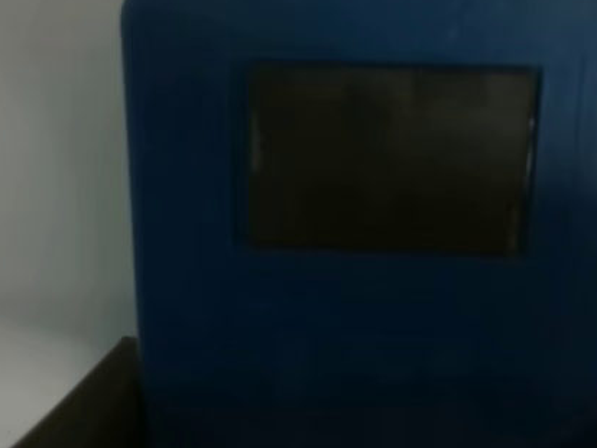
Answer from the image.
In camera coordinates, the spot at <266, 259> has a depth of 3.6 inches.
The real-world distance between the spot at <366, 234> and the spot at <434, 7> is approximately 0.9 inches.
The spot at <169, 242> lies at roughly 3.6 inches from the camera.
